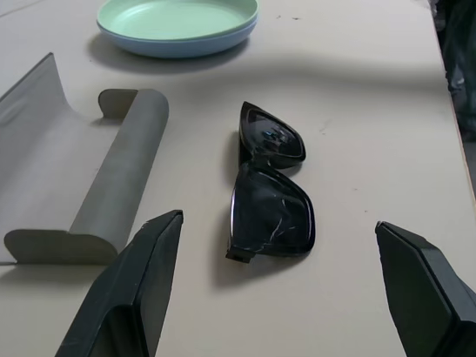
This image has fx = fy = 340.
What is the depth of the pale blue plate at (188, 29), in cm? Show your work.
True size ≈ 16.4 cm
Edges: (100, 29), (252, 29)
Size in the image = 252 - 100 = 152 px
Depth = focal length × true size / size in the image = 340 × 16.4 / 152 = 36.7 cm
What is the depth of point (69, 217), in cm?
20.9
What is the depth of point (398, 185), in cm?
23.5
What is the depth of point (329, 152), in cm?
26.3
